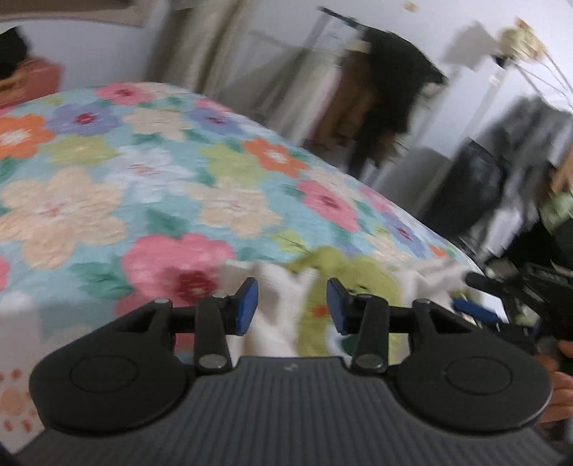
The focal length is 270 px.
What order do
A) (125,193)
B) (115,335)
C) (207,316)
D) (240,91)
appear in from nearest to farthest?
(115,335), (207,316), (125,193), (240,91)

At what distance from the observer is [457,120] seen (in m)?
1.216

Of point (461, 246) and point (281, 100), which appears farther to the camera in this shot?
point (461, 246)

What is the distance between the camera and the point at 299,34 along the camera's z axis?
1179 millimetres

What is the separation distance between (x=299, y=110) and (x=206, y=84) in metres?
0.549

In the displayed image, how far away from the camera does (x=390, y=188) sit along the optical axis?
145.5 cm

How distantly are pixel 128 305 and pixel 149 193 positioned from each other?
177 mm

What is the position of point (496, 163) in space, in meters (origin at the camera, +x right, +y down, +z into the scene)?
(1.013, -0.292, 0.991)

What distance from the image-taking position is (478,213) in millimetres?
1087

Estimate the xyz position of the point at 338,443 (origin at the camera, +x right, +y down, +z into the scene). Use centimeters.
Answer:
(0.9, 4.1, 3.7)

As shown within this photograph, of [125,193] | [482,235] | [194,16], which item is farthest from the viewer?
[482,235]

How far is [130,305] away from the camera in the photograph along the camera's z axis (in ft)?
0.656

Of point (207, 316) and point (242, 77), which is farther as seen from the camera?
point (242, 77)

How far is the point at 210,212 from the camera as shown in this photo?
364mm

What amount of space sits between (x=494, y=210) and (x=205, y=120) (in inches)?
53.90

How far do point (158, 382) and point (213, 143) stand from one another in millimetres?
551

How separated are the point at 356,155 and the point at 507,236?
988 millimetres

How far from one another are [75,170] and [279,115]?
0.871 meters

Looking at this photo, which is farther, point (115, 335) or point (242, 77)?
point (242, 77)

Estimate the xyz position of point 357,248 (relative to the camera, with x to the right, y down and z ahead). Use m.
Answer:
(0.125, 0.045, 0.479)

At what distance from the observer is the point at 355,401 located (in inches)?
1.85

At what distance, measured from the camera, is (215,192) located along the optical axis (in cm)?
40.9

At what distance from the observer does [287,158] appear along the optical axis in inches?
27.09
